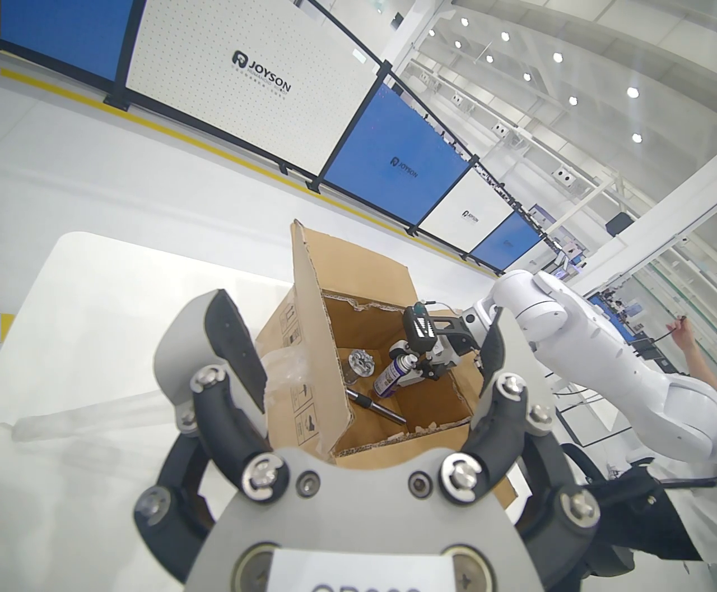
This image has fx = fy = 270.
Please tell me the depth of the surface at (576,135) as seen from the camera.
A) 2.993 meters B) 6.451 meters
B)
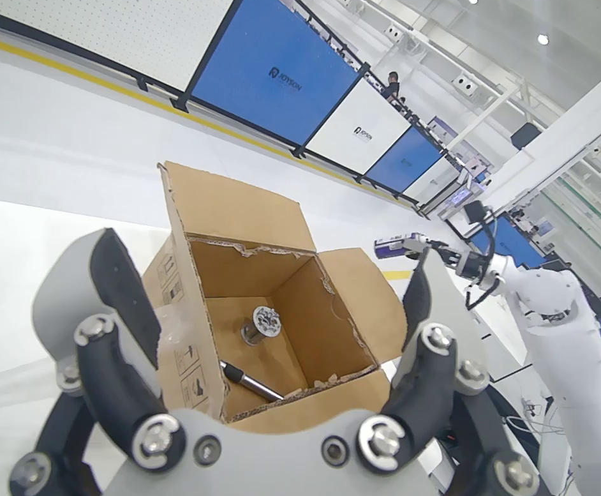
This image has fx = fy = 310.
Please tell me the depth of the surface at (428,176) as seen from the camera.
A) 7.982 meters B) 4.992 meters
B)
